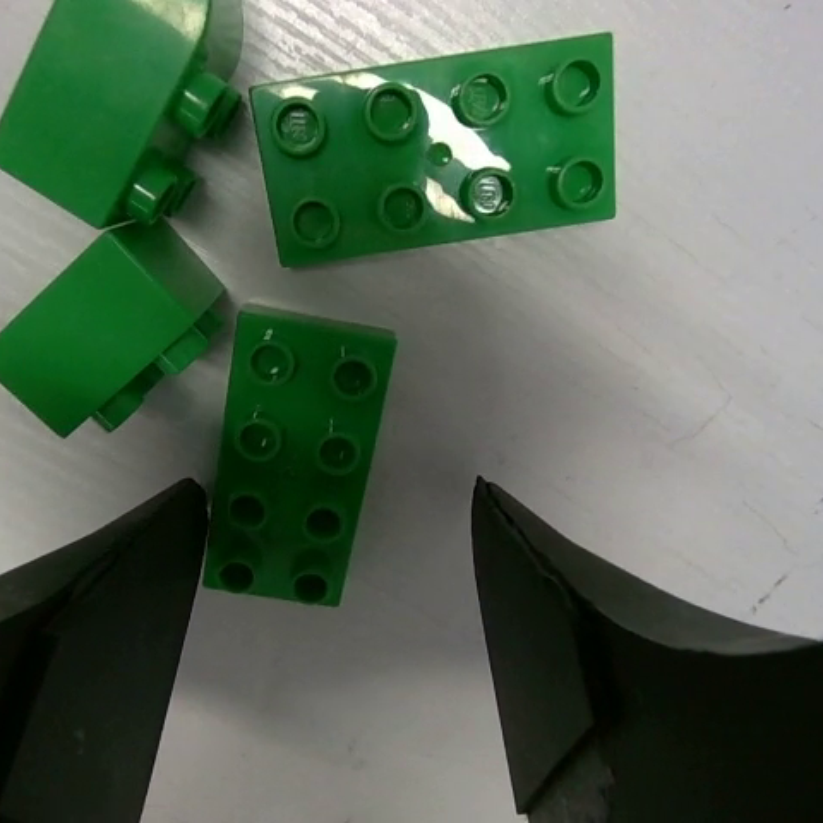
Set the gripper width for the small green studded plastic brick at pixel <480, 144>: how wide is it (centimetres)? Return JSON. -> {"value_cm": 3.0}
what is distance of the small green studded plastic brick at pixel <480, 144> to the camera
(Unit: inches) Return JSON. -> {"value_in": 4.6}
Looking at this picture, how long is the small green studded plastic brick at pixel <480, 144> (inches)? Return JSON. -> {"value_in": 2.4}
